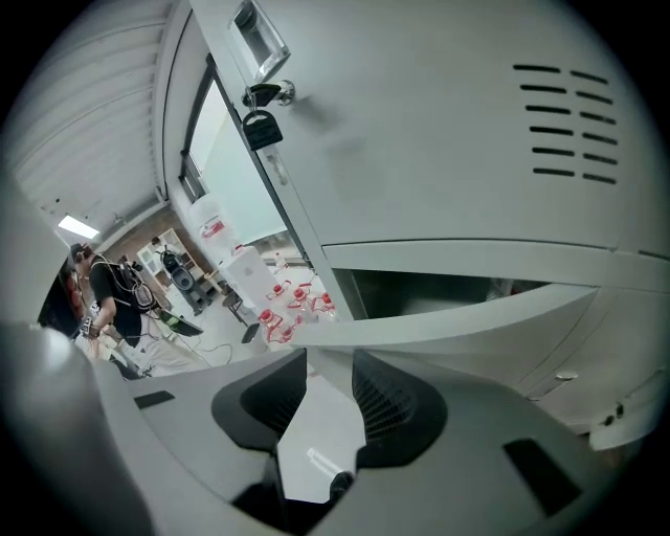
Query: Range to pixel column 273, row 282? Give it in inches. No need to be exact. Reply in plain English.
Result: Measured from the camera, pixel column 273, row 282 is 52 in away.
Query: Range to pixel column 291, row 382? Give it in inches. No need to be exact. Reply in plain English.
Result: Measured from the camera, pixel column 291, row 382 is 3 in away.
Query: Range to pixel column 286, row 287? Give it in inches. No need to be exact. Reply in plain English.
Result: Measured from the camera, pixel column 286, row 287 is 51 in away.
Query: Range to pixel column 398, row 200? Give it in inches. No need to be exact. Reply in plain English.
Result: Measured from the camera, pixel column 398, row 200 is 4 in away.
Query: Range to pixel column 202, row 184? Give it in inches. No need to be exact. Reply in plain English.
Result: Measured from the camera, pixel column 202, row 184 is 78 in away.
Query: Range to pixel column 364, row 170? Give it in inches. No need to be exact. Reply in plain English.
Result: Measured from the camera, pixel column 364, row 170 is 4 in away.
